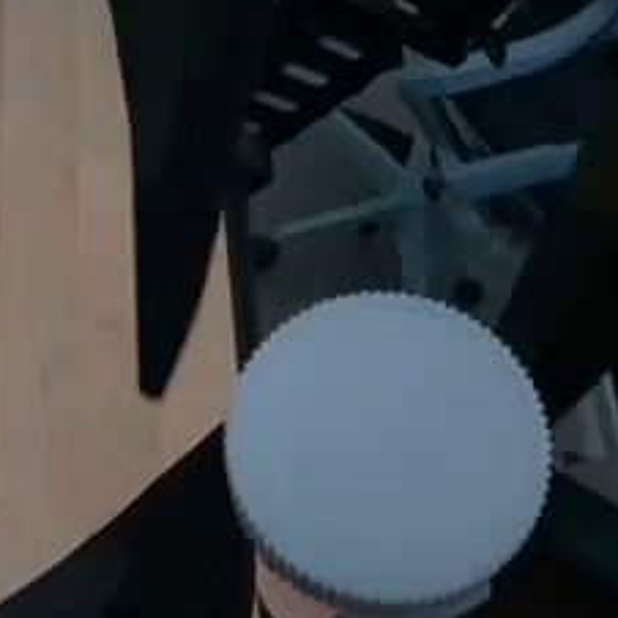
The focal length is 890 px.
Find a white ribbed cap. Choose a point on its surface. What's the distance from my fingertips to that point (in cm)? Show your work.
Where the fingertips would meet: pixel (358, 472), depth: about 11.0 cm
White ribbed cap: pixel (389, 441), depth: about 7.4 cm
Forward = object depth - fingertip depth = 7.4 - 11.0 = -3.6 cm
Right of the fingertips: about -0.1 cm
Down from the fingertips: about -0.9 cm
Distance = sqrt(forward^2 + right^2 + down^2) = sqrt((-3.6)^2 + (-0.1)^2 + (-0.9)^2) = 3.7 cm
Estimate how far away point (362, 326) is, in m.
0.078
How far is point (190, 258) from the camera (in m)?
0.131
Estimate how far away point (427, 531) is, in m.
0.072
